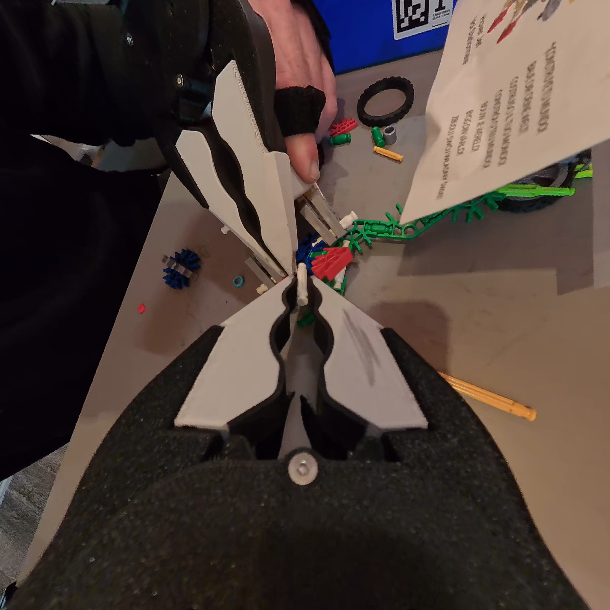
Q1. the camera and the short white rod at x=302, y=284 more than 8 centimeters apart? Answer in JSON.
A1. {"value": true}

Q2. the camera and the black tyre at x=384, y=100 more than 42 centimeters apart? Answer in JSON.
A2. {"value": false}

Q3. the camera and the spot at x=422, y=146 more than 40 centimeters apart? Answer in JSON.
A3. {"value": false}

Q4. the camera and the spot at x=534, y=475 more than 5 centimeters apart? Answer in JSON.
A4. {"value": true}

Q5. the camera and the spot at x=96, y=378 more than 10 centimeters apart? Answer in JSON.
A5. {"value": true}

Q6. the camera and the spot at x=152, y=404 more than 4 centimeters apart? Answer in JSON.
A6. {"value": true}

